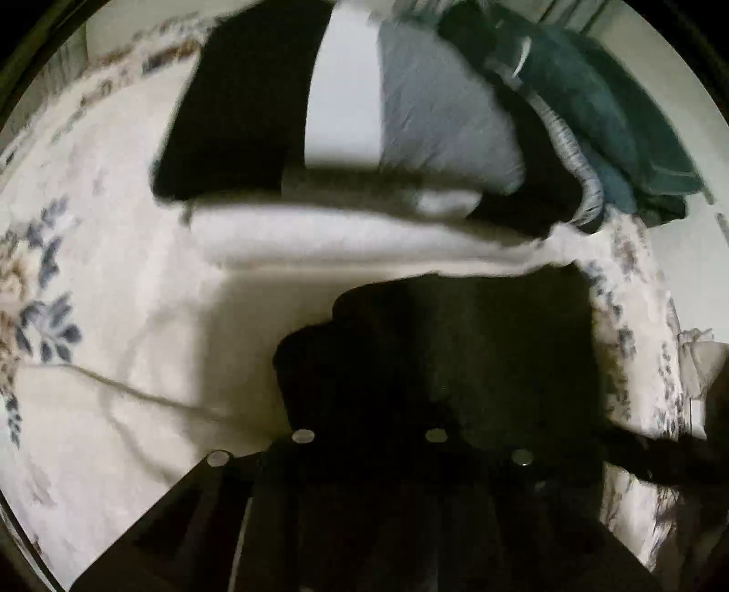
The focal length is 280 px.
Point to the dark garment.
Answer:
[456, 346]

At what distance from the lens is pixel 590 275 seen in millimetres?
287
